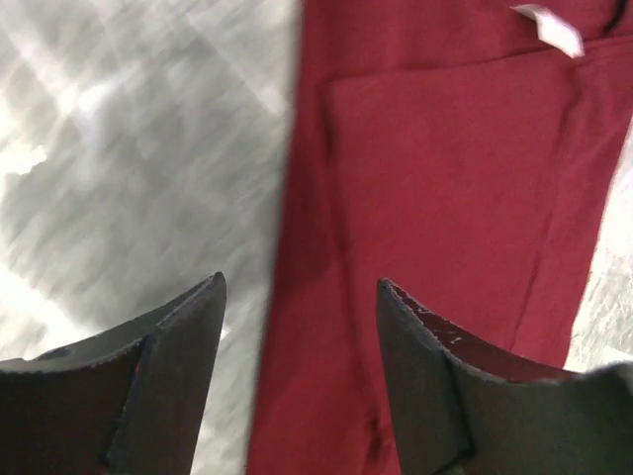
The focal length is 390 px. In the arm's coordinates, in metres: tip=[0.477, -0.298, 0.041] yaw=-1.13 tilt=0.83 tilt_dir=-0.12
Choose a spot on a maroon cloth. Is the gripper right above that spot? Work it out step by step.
Maroon cloth: at (456, 150)
Spot straight below the gripper: (279, 273)
Offset right in the image ≈ 0.099 m
Offset up in the image ≈ 0.053 m
Image right, in the arm's axes = (cos(yaw), sin(yaw)) = (cos(-1.13), sin(-1.13)) = (0.427, -0.904)
Image up, in the arm's axes = (-sin(yaw), cos(yaw)) = (0.904, 0.427)
Move = offset right · image right + offset up · image up = 0.099 · (0.427, -0.904) + 0.053 · (0.904, 0.427) = (0.090, -0.067) m
Target = tip + move = (0.477, -0.298) + (0.090, -0.067) = (0.567, -0.365) m
Distance to move = √(0.090² + (-0.067)²) = 0.112 m
Lined up (within 0.02 m)? 0.112 ≥ 0.02, so no
